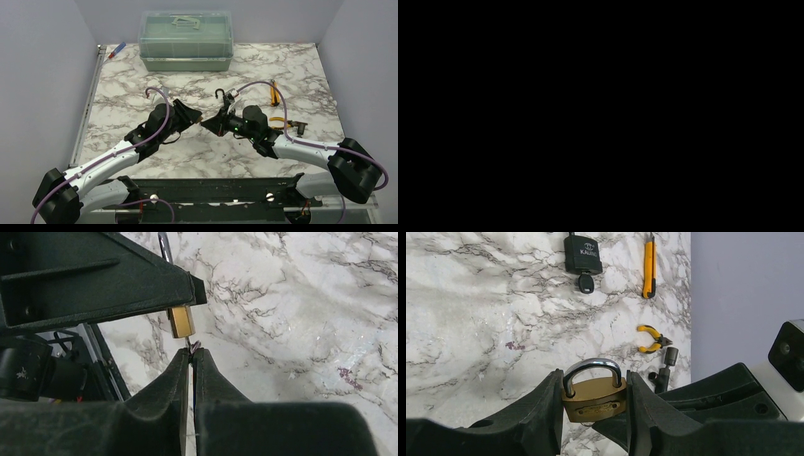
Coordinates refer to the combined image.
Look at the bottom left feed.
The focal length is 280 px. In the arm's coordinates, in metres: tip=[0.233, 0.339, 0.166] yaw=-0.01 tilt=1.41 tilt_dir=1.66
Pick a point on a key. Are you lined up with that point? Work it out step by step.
Key: pixel (189, 347)
Where the gripper would land if lowered straight down: (196, 355)
Gap right in the picture ≈ 0.002 m
Gap up in the picture ≈ 0.001 m
Picture right, in the arm's axes = (cos(yaw), sin(yaw)) = (cos(-0.01), sin(-0.01)) = (1.000, -0.010)
Picture up, in the arm's axes = (-sin(yaw), cos(yaw)) = (0.010, 1.000)
Move = gap right × picture right + gap up × picture up = 0.002 × (1.000, -0.010) + 0.001 × (0.010, 1.000) = (0.002, 0.001) m
Goal = tip + move = (0.233, 0.339) + (0.002, 0.001) = (0.235, 0.340) m
Length of the move = √(0.002² + 0.001²) = 0.002 m
Lined up (within 0.02 m)? 0.002 < 0.02, so yes
